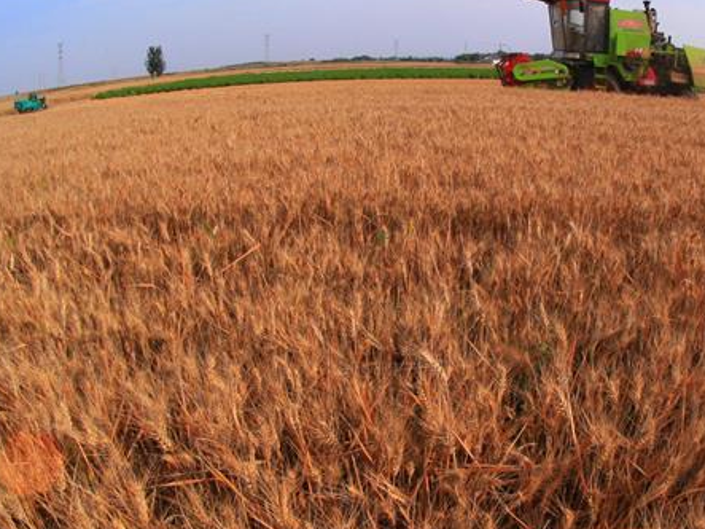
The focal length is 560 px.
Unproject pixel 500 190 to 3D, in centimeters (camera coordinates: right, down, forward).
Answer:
(102, -51, 366)

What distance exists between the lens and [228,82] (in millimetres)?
46978

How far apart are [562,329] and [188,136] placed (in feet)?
25.4

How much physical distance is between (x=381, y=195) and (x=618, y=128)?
259 inches

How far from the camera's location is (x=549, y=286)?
2.01 m

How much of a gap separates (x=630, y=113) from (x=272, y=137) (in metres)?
8.52

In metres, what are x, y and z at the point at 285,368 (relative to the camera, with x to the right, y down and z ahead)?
(-0.14, 0.25, 1.49)

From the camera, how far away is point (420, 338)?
163 centimetres

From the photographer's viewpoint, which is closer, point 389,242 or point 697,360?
point 697,360

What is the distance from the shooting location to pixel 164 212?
3602 millimetres

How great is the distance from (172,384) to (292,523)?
0.60m

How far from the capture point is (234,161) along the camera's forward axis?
549cm

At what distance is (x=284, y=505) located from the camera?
103 cm

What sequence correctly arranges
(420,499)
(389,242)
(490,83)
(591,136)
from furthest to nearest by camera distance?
1. (490,83)
2. (591,136)
3. (389,242)
4. (420,499)

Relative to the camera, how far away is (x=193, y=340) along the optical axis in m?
1.86

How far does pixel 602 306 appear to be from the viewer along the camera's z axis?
5.66 ft

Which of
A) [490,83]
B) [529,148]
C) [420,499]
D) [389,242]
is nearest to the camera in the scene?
[420,499]

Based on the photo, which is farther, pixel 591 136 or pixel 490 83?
pixel 490 83

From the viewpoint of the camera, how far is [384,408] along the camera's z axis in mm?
1283

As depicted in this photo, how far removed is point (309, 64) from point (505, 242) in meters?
69.9

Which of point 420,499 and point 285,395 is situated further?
point 285,395

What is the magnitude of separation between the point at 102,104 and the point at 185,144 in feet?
103

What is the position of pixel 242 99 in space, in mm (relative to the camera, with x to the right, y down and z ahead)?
(-3776, -6242, 22392)
